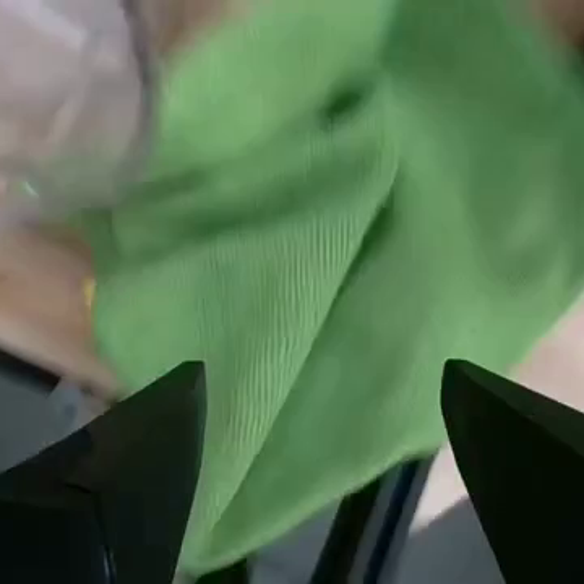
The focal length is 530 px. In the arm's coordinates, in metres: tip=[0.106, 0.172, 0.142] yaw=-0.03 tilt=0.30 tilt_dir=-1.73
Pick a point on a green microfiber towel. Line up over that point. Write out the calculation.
Green microfiber towel: at (357, 201)
Going straight down, the gripper lands at: (321, 147)
Gap right in the picture ≈ 0.015 m
Gap up in the picture ≈ -0.018 m
Picture right, in the arm's axes = (cos(yaw), sin(yaw)) = (cos(-0.03), sin(-0.03)) = (1.000, -0.030)
Picture up, in the arm's axes = (-sin(yaw), cos(yaw)) = (0.030, 1.000)
Move = gap right · picture right + gap up · picture up = 0.015 · (1.000, -0.030) + (-0.018) · (0.030, 1.000) = (0.014, -0.018) m
New position = tip + move = (0.106, 0.172) + (0.014, -0.018) = (0.120, 0.154) m
Distance to move = √(0.014² + (-0.018)²) = 0.023 m
Already lined up (within 0.02 m)? 0.023 ≥ 0.02, so no
